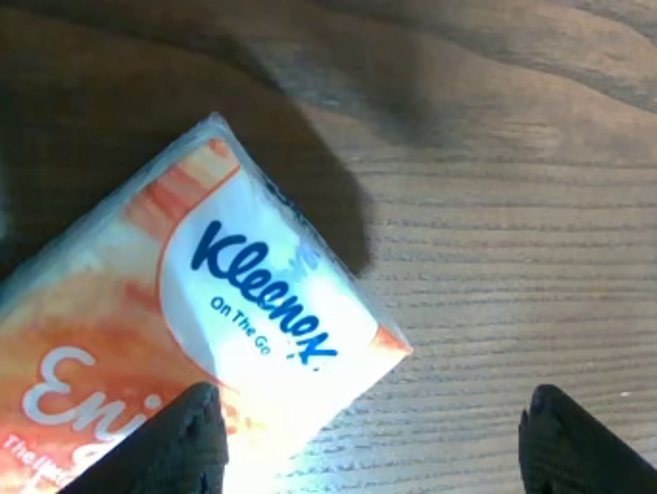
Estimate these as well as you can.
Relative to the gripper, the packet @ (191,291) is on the left.
